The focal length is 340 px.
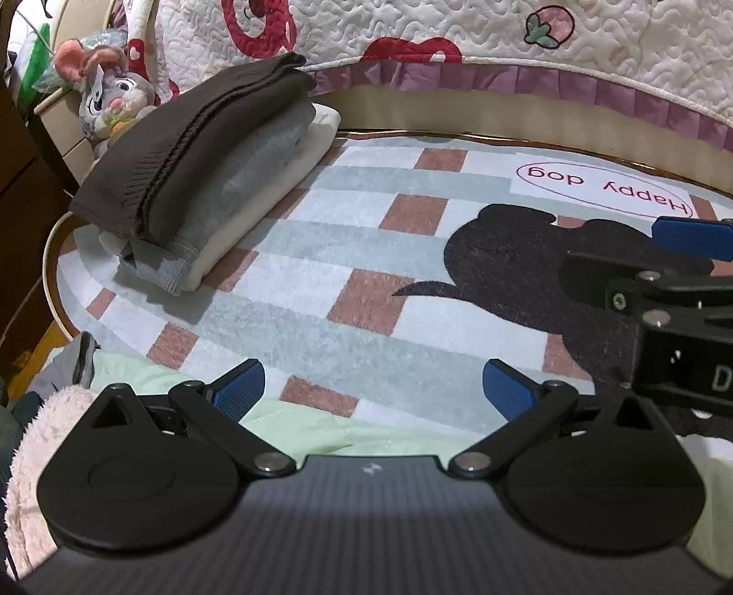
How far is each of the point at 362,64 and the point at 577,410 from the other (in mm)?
571

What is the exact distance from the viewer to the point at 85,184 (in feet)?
1.127

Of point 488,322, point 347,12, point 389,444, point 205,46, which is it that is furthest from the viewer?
point 205,46

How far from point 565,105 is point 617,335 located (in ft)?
1.152

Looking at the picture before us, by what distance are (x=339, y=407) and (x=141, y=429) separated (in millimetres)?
215

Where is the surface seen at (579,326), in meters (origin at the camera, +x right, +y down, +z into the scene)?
(0.188, 0.038, 0.263)

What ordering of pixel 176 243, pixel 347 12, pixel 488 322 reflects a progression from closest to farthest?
pixel 488 322 < pixel 176 243 < pixel 347 12

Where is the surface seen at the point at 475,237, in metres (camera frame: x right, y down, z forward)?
(0.115, -0.051, 0.358)

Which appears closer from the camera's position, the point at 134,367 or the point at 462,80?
the point at 134,367

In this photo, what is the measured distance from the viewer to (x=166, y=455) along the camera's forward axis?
5.7 cm

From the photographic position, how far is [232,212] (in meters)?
0.383

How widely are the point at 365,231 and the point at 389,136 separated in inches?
9.78

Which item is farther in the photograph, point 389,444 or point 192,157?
point 192,157

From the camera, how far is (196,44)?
55.0 cm

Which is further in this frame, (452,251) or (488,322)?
(452,251)

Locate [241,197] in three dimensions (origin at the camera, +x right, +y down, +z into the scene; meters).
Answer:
(-0.157, -0.105, 0.388)

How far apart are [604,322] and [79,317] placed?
0.729m

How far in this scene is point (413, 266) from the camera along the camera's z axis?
350mm

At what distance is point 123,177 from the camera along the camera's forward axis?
0.311 metres

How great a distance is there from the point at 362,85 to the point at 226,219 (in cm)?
33.8

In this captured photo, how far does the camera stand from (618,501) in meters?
0.041

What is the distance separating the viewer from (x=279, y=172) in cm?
44.9

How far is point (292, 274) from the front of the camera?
0.378 metres
